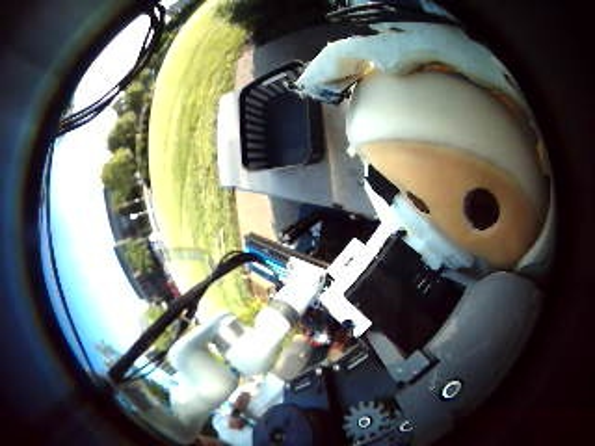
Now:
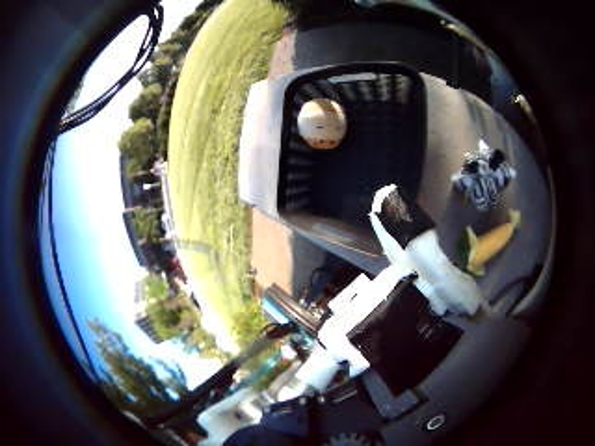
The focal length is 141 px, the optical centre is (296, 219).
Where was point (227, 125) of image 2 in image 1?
[205, 138]
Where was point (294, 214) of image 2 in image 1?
[255, 169]
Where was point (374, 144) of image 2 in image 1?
[298, 113]
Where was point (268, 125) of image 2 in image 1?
[235, 123]
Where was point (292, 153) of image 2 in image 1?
[248, 131]
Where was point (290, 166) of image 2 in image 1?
[248, 138]
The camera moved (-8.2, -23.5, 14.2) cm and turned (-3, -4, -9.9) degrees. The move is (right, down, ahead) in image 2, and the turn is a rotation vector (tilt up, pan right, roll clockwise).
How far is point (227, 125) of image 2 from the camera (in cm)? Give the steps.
Same point in image 1: (205, 138)
Lens distortion: too large to triangulate
Depth ≈ 157.0 cm
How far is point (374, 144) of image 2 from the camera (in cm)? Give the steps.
Same point in image 1: (298, 113)
Lens distortion: too large to triangulate
Depth ≈ 29.8 cm
